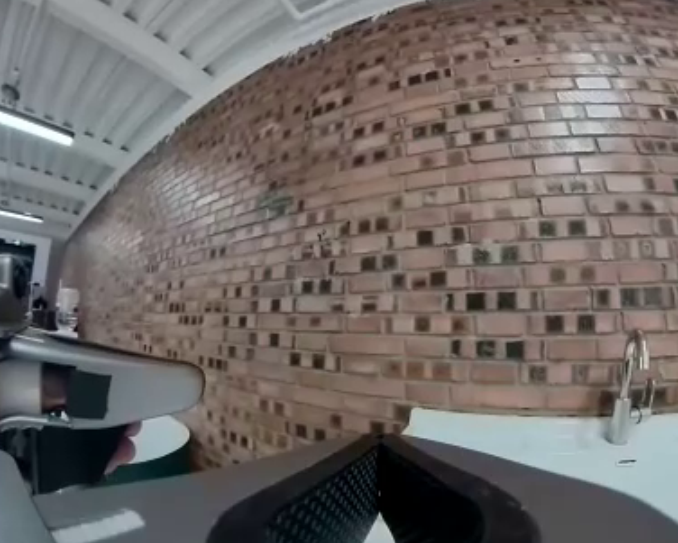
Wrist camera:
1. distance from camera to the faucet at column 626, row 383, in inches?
13.7
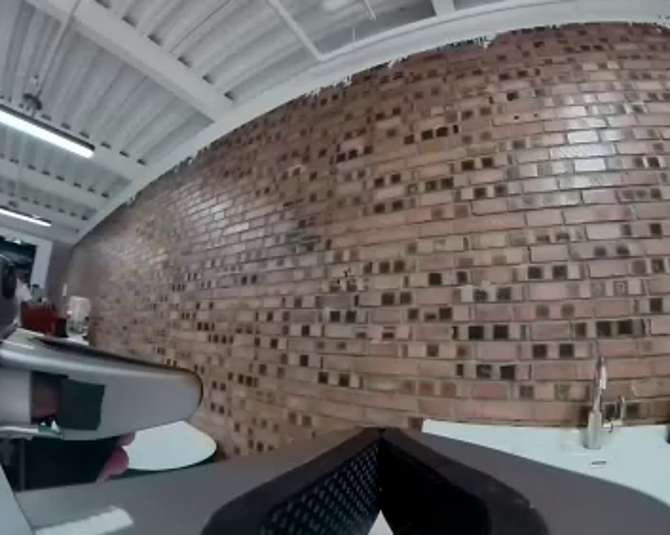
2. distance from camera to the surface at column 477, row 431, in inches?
27.6
